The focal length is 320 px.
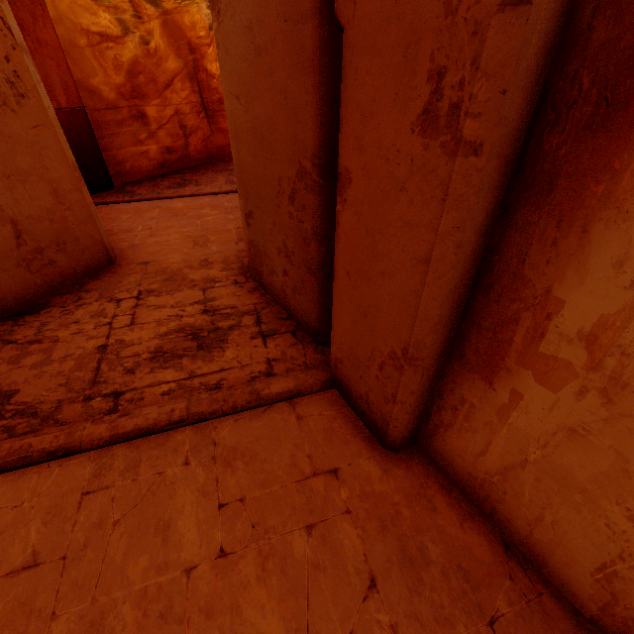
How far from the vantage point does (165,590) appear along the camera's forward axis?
2027mm

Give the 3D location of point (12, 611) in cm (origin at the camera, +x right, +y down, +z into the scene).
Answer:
(-187, 181, 195)

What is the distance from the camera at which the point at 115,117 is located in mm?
8367

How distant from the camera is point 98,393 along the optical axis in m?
3.25

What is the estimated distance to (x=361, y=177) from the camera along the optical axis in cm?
192

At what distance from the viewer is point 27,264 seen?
430 centimetres

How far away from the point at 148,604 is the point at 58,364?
2.76 metres

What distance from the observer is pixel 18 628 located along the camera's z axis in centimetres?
189

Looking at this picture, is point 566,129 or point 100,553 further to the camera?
point 100,553

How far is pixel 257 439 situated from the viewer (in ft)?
9.37

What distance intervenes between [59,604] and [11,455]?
1374mm

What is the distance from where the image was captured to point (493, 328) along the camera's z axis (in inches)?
71.1

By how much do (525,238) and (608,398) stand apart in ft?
2.67

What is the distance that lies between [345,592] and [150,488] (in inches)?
64.4

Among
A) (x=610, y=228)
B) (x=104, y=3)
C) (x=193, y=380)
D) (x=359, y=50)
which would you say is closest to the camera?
(x=610, y=228)

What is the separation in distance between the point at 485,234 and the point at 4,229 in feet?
17.7

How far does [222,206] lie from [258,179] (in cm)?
446

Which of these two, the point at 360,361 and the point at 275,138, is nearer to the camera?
the point at 360,361

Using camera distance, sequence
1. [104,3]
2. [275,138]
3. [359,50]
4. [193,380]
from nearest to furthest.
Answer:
1. [359,50]
2. [275,138]
3. [193,380]
4. [104,3]

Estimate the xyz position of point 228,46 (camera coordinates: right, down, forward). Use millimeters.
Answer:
(-885, -2706, 3166)

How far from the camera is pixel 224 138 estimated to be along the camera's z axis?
37.1 ft

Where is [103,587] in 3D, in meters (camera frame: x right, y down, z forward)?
(-1.37, 1.74, 2.04)

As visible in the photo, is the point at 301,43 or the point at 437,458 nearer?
the point at 301,43
